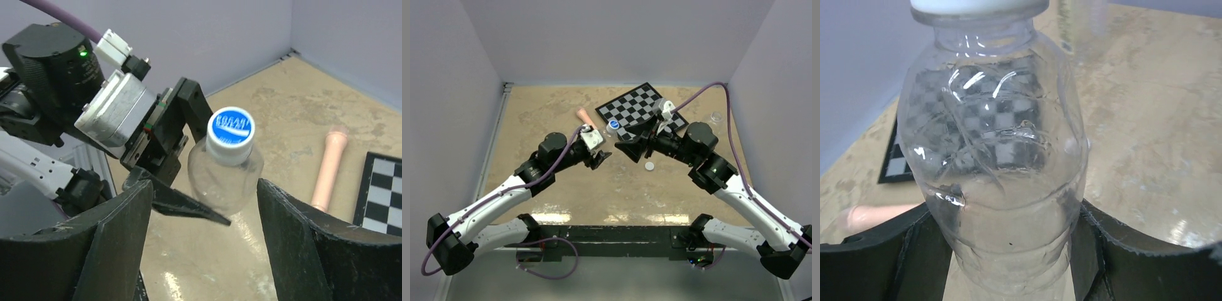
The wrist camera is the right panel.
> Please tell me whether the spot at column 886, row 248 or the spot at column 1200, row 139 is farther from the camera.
The spot at column 1200, row 139
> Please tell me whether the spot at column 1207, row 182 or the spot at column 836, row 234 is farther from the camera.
The spot at column 836, row 234
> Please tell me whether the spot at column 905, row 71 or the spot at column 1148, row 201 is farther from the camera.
The spot at column 905, row 71
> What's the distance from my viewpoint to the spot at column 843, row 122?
About 21.6in
